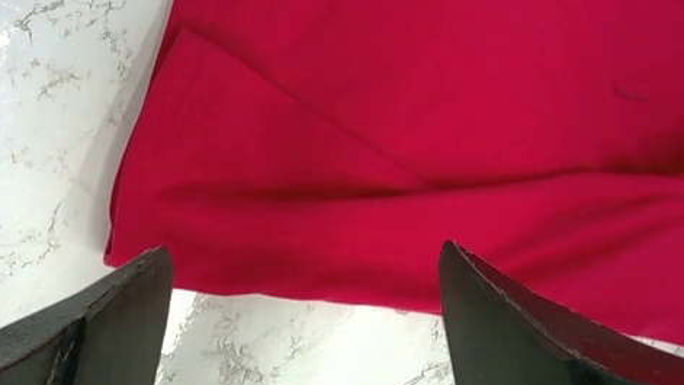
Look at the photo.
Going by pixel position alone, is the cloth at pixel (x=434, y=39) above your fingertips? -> Yes.
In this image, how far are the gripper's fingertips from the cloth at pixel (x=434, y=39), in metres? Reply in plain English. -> Distance from the claw tips to the cloth at pixel (x=434, y=39) is estimated at 0.221 meters.
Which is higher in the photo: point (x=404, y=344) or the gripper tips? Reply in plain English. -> In the photo, the gripper tips appear higher than point (x=404, y=344).
